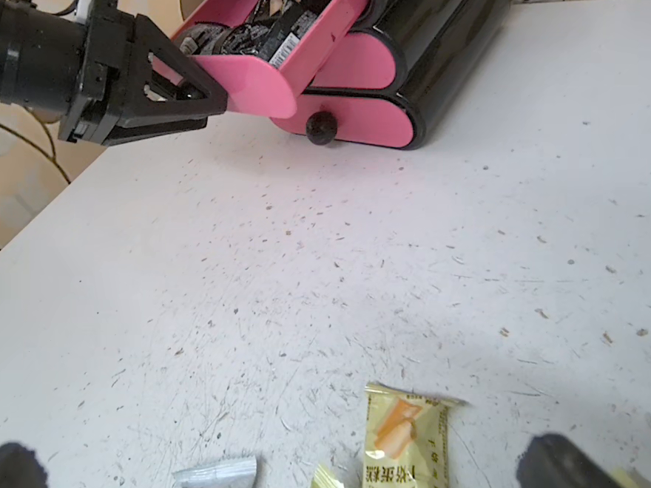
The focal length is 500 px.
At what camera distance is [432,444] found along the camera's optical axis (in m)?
0.286

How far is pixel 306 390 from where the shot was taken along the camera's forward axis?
344 mm

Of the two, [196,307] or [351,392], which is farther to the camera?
[196,307]

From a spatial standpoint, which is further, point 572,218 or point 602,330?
point 572,218

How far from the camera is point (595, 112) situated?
1.332 feet

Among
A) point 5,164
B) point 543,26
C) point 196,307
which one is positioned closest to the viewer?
point 196,307

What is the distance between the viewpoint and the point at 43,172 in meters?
0.708

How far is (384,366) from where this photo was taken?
335 mm

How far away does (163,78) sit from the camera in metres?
0.326

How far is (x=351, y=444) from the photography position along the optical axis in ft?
1.026

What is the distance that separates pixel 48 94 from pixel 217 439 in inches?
9.36

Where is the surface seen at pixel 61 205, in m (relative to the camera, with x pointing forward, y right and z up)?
(0.648, -0.367, 0.050)

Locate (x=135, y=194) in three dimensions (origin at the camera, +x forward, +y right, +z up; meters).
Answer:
(0.590, -0.237, 0.059)

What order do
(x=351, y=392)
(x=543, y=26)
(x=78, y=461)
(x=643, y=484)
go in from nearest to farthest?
(x=643, y=484)
(x=351, y=392)
(x=78, y=461)
(x=543, y=26)

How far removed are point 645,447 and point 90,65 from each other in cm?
34.6

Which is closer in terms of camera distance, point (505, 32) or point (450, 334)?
point (450, 334)

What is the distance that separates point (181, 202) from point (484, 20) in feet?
1.167

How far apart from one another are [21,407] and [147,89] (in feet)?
0.993

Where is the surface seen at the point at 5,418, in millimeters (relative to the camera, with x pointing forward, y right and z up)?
(431, -289, -145)

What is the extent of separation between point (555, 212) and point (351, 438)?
198 millimetres

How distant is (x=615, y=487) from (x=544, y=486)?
0.052 feet

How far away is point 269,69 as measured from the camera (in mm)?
324

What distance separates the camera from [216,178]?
0.545 metres
